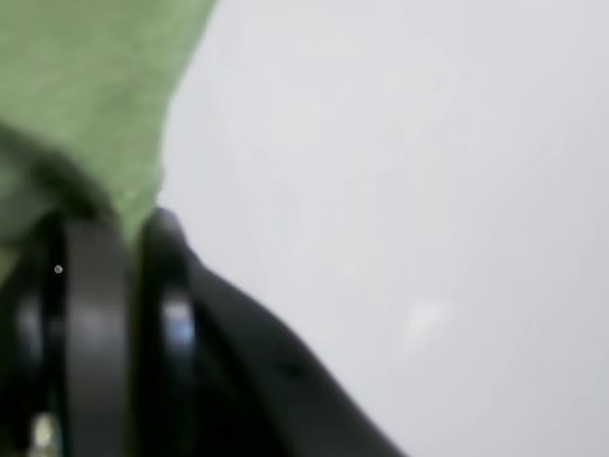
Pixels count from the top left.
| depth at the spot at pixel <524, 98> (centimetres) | 18.4 |
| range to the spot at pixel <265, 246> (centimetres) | 18.8 |
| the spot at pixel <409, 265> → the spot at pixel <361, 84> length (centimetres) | 4.5 |
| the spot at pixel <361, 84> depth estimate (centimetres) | 18.0 |
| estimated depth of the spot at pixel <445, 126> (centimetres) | 18.4 |
